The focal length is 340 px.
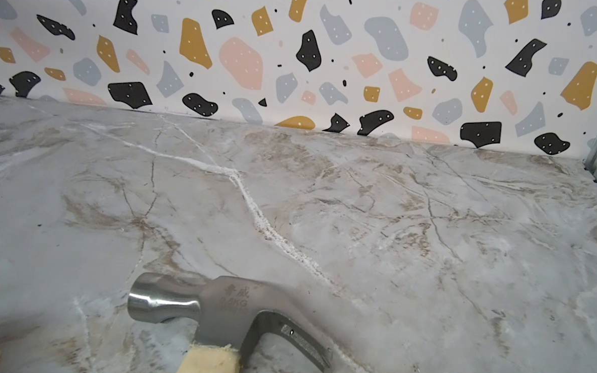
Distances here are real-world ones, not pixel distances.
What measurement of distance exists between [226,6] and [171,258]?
31.1 centimetres

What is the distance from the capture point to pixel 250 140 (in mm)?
438

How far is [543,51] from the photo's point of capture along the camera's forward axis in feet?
1.228

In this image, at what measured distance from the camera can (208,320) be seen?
20.5cm

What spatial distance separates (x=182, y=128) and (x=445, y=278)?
14.22 inches

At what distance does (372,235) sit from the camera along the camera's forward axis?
0.289 metres

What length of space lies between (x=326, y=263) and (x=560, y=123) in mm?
374

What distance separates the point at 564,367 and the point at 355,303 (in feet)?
0.464

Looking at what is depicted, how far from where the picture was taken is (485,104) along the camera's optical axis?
421 millimetres

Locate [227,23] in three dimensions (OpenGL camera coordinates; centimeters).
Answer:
(-8.0, 18.4, -47.0)

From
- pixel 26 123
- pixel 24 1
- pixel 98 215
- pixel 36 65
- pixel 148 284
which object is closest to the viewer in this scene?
pixel 148 284

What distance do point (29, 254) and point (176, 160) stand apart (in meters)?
0.150

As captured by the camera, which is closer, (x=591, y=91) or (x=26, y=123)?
(x=591, y=91)

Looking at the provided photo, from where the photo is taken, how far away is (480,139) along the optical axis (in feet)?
1.452

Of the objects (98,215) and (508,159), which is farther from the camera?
(508,159)

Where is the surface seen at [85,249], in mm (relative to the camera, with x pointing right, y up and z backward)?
(-160, -48, -294)

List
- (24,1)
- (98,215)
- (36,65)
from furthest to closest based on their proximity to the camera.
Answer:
(36,65) → (24,1) → (98,215)

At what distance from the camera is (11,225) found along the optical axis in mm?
322

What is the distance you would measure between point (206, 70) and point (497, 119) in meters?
0.396

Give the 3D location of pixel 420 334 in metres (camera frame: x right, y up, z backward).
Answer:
(0.082, -0.092, -0.207)

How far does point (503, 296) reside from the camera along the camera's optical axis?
22.6cm

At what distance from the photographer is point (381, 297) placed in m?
0.236

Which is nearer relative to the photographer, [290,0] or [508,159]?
[508,159]
